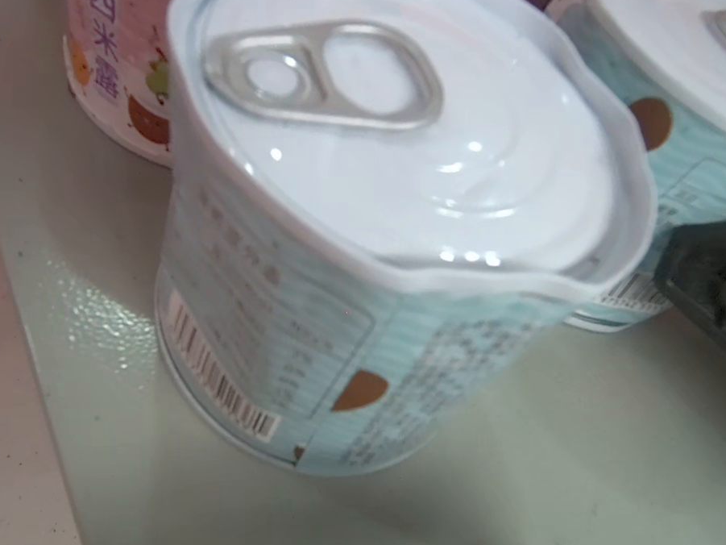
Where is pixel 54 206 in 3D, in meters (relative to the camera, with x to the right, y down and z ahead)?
(-0.071, -0.014, 0.119)

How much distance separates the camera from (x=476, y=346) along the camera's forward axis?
0.244 ft

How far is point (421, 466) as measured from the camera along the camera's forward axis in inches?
4.58

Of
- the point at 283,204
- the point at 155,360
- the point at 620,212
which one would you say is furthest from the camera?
the point at 155,360

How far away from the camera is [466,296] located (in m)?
0.065

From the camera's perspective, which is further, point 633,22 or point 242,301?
point 633,22

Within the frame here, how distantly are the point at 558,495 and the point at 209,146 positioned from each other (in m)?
0.106

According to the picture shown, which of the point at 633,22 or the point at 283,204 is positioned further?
the point at 633,22

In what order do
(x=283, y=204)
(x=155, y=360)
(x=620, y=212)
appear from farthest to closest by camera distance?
(x=155, y=360) → (x=620, y=212) → (x=283, y=204)

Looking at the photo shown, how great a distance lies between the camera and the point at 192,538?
0.094 meters

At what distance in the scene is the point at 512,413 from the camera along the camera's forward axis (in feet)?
0.433

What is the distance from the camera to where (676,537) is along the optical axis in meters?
0.128

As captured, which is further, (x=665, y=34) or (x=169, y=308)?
(x=665, y=34)

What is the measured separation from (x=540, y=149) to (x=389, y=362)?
3.9 centimetres

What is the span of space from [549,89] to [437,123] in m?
0.028

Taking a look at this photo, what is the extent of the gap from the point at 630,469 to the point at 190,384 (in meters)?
0.106

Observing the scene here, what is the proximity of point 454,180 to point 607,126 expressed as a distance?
3.8cm

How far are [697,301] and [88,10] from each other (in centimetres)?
14.9

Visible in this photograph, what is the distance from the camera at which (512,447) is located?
12.7 cm

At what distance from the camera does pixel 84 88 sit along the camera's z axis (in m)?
0.132

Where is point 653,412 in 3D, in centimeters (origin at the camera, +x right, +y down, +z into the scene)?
(7.6, 3.5, 14.7)

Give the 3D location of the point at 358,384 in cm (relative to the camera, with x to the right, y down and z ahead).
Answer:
(-0.1, 1.5, 7.9)

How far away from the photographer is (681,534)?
0.129 m
